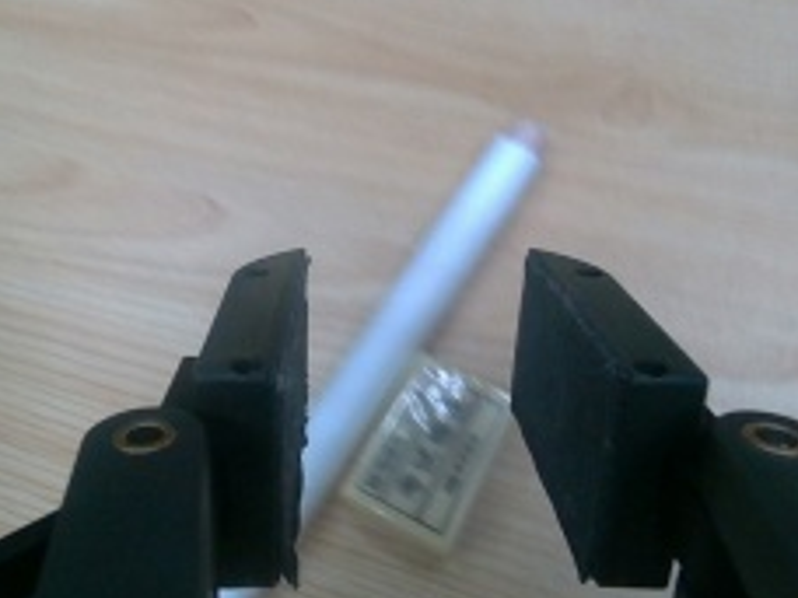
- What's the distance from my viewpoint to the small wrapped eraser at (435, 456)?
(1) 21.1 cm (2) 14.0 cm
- (2) 14.0 cm
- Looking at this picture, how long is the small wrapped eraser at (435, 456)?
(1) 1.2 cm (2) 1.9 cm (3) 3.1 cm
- (3) 3.1 cm
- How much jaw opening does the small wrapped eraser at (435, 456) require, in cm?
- 2.2 cm.
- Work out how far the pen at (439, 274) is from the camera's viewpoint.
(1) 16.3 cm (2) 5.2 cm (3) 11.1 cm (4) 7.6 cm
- (1) 16.3 cm
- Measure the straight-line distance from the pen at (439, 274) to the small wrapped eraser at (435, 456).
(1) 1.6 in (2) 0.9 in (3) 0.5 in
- (1) 1.6 in
